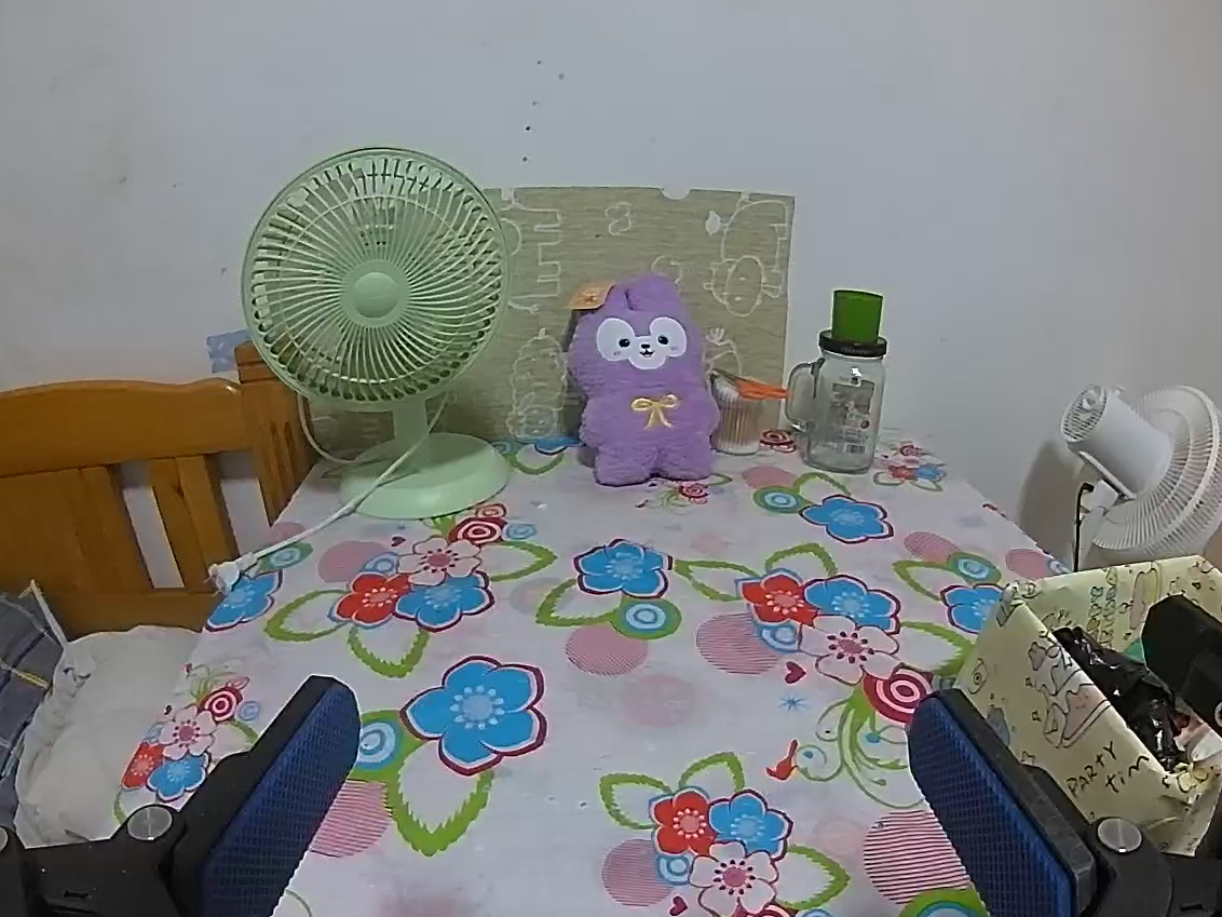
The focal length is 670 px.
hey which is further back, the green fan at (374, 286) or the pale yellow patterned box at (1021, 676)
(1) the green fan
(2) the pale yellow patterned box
1
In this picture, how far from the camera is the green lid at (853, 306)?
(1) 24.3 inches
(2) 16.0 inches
1
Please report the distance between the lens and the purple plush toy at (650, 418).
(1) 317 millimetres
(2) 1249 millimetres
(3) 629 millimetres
3
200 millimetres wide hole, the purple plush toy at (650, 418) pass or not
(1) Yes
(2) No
1
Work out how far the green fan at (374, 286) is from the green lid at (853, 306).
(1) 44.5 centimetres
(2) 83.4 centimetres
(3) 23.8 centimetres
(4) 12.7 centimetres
1
